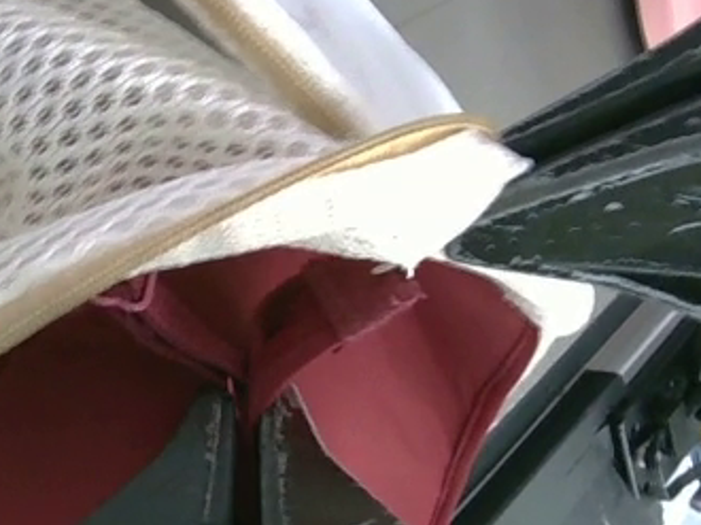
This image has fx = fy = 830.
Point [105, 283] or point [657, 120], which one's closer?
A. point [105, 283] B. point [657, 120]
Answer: A. point [105, 283]
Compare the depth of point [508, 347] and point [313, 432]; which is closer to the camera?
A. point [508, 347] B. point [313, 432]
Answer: B. point [313, 432]
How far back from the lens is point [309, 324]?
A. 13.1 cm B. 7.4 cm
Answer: A. 13.1 cm
